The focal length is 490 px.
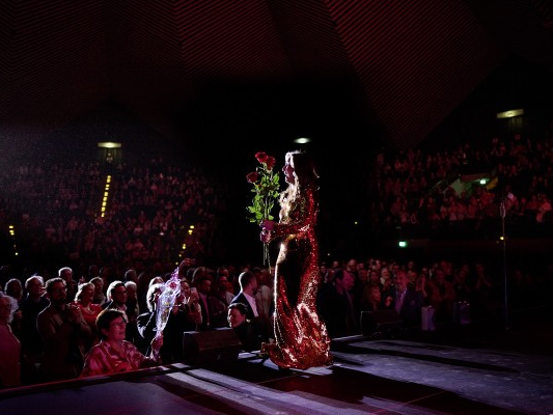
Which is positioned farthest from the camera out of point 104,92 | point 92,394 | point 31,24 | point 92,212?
point 104,92

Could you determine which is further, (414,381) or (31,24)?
(31,24)

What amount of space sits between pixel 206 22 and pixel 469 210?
851cm

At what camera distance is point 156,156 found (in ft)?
62.1

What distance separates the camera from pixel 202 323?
19.0ft

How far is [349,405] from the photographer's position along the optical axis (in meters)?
3.25

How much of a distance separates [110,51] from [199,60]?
3.00m

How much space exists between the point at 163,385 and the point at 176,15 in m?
11.0

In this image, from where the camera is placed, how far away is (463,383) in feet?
12.6

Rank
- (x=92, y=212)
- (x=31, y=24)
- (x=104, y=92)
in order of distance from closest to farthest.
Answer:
(x=31, y=24), (x=92, y=212), (x=104, y=92)

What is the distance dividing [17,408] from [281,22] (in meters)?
11.8

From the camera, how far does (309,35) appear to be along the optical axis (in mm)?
12714

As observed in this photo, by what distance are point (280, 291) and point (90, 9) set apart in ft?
37.5

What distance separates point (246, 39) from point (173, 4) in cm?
215

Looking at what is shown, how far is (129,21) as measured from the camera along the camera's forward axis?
13425mm

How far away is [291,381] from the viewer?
3.90 metres

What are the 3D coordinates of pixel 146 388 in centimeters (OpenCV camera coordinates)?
(-98, 136, 371)

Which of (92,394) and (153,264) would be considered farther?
(153,264)

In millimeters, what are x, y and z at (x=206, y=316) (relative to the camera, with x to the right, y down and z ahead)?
(-844, 1330, 5982)

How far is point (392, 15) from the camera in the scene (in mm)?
12252

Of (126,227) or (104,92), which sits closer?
(126,227)

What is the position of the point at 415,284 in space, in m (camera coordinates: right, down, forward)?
(2.37, 1.32, 8.40)

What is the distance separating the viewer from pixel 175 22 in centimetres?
1284
